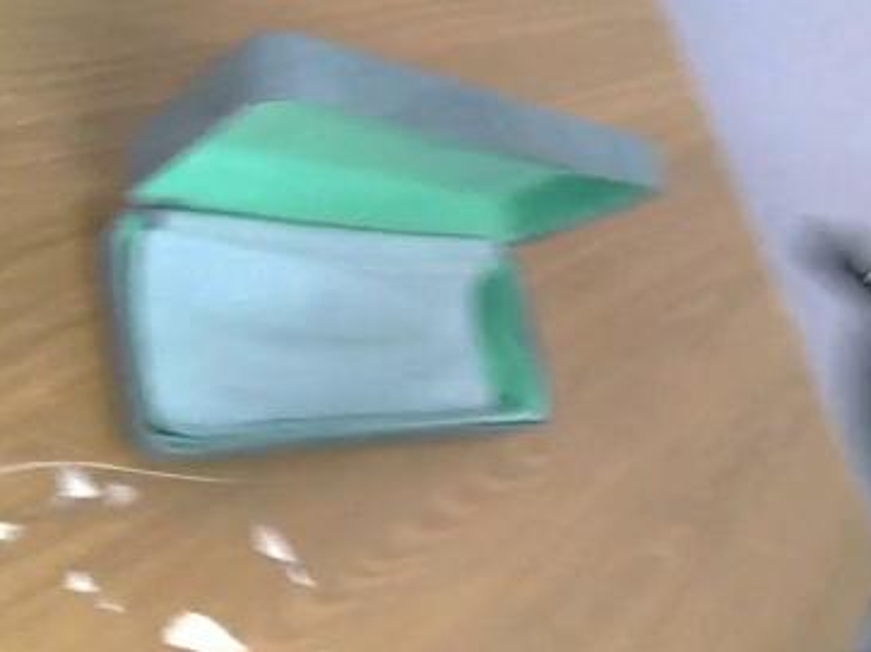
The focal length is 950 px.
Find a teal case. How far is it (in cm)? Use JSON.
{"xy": [316, 277], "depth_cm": 29.7}
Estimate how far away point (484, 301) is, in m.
0.349
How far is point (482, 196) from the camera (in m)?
0.303
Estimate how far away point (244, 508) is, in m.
0.269
